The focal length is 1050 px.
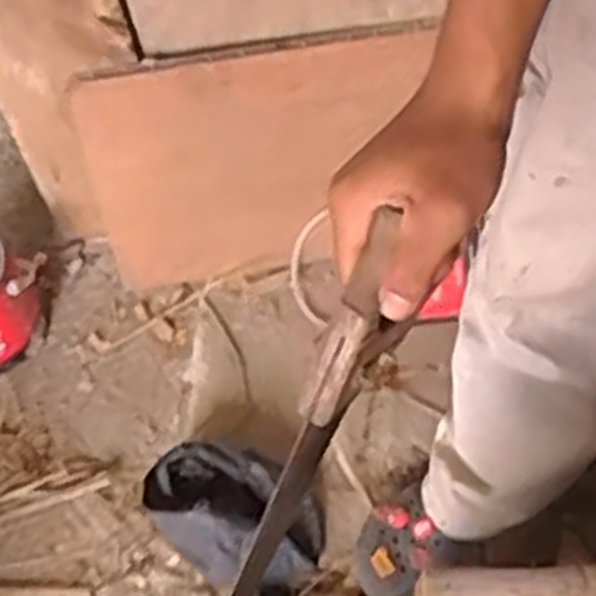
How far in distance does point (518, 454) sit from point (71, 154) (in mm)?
685

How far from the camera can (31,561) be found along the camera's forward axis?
1.276m

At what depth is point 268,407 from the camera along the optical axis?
4.223 ft

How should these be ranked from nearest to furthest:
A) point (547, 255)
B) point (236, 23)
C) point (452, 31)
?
point (452, 31) < point (547, 255) < point (236, 23)

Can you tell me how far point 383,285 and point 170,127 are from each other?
83.7cm

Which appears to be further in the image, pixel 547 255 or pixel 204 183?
pixel 204 183

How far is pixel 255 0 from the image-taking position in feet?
3.981

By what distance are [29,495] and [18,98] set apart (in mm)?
479

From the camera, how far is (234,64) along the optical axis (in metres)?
1.259

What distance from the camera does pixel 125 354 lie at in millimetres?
1403

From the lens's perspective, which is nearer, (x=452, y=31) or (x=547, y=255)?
(x=452, y=31)

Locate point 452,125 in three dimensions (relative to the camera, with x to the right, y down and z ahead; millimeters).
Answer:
(69, -77, 466)

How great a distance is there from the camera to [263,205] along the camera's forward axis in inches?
53.14

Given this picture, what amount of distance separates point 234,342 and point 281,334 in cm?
6.1

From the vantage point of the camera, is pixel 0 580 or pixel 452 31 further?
pixel 0 580

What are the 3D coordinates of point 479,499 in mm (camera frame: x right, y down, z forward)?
(193, 214, 1098)

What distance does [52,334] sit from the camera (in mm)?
1422

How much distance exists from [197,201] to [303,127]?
0.551 feet

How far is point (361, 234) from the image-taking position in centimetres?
48.8

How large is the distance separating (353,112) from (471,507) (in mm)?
491

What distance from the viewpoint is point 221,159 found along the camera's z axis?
129.9 cm

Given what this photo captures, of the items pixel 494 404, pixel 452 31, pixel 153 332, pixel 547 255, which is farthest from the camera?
pixel 153 332

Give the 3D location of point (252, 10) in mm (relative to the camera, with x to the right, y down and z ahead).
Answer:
(-52, -334, 1227)
